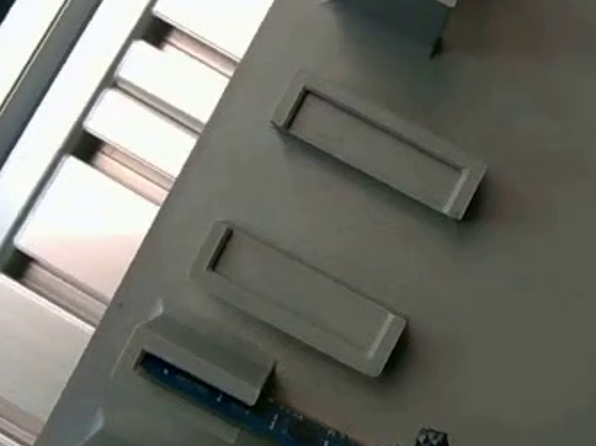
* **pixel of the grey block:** (207, 363)
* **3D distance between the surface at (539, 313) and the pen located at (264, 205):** Pen not visible
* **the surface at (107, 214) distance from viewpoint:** 21.1 centimetres
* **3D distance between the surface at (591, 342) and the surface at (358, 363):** 6.7 centimetres
